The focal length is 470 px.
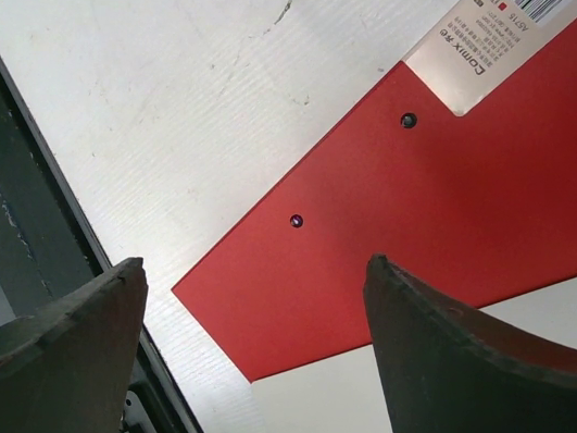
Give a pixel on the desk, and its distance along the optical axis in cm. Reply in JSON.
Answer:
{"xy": [157, 77], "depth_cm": 33.2}

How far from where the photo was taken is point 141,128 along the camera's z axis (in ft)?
1.133

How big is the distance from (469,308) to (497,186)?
15.3cm

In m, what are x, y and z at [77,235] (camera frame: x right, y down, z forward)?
(-0.186, 0.017, 0.402)

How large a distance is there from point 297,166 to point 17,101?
29.4 centimetres

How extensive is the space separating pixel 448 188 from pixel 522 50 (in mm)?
71

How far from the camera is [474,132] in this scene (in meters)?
0.235

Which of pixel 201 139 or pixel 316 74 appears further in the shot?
pixel 201 139

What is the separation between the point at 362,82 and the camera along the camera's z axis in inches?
10.66

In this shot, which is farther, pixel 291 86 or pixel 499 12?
pixel 291 86

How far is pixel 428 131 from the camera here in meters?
0.244

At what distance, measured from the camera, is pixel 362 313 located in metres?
0.281

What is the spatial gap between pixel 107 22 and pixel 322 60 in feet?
0.584

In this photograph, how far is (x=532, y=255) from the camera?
0.780 ft

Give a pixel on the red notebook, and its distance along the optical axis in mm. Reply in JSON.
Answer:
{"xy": [557, 164], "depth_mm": 225}

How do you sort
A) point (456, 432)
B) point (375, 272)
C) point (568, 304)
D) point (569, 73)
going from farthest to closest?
point (568, 304) > point (569, 73) > point (375, 272) > point (456, 432)

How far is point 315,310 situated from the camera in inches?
11.53

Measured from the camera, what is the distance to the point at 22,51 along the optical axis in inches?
15.27

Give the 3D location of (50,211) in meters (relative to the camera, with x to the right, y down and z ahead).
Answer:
(-0.214, -0.004, 0.408)
